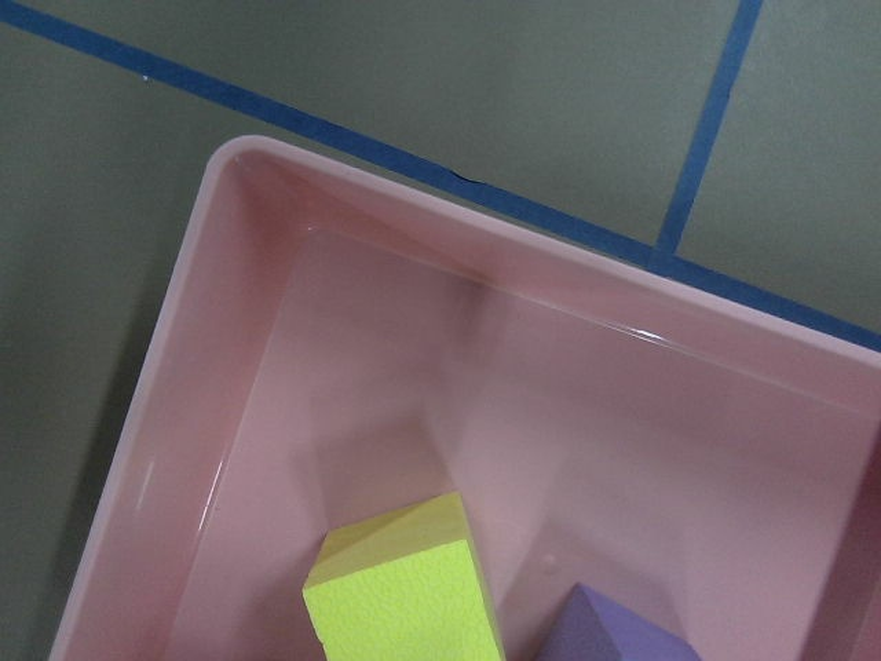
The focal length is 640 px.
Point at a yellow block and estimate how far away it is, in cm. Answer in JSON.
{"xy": [401, 594], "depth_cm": 22.8}
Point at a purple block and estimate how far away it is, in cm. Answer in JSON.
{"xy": [620, 638], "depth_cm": 24.9}
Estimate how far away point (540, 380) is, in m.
0.289
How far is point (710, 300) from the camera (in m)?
0.188
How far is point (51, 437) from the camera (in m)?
0.288
